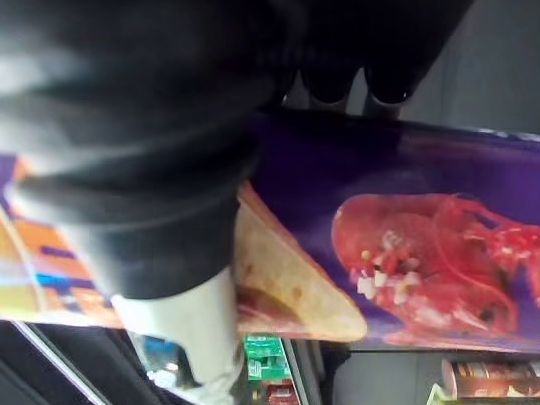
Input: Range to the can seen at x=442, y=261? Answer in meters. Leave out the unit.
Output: 0.085
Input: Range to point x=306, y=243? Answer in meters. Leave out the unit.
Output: 0.084
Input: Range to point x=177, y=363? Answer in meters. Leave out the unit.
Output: 0.069
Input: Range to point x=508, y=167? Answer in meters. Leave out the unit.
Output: 0.084
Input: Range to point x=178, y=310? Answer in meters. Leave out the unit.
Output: 0.066
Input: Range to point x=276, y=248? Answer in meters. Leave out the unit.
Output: 0.083
